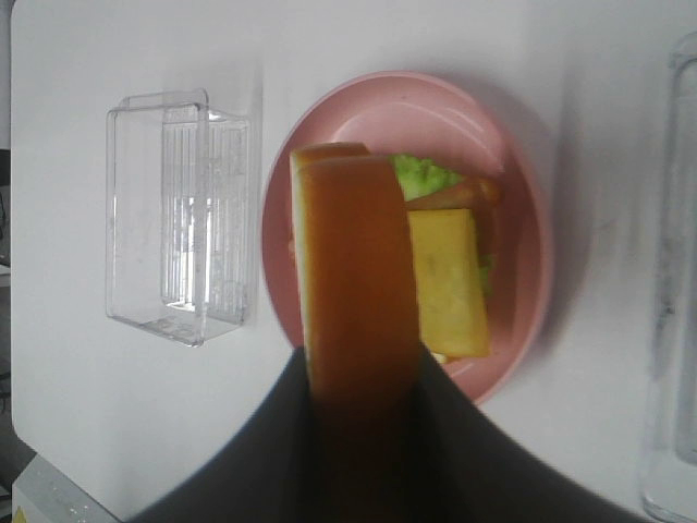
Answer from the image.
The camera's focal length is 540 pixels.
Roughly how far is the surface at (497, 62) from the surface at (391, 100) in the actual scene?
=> About 0.066 m
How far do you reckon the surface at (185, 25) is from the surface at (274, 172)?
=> About 0.202 m
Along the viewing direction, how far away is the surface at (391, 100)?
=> About 0.340 m
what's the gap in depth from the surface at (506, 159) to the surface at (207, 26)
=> About 0.174 m
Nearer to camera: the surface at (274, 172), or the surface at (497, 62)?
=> The surface at (497, 62)
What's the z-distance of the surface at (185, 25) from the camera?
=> About 0.488 m
